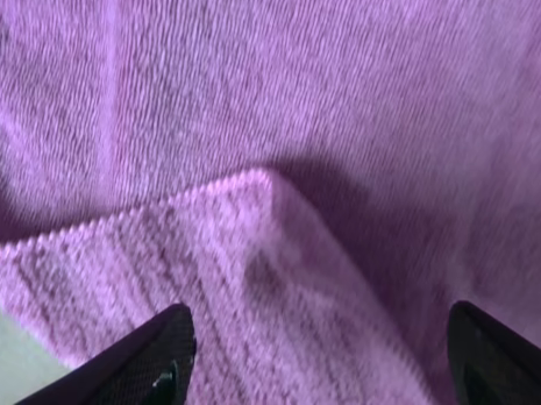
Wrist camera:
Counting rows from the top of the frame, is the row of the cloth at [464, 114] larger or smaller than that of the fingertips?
Smaller.

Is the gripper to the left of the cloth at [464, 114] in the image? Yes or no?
Yes.

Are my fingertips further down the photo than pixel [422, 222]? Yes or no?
Yes.

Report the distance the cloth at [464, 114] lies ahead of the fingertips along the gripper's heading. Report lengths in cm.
2.9

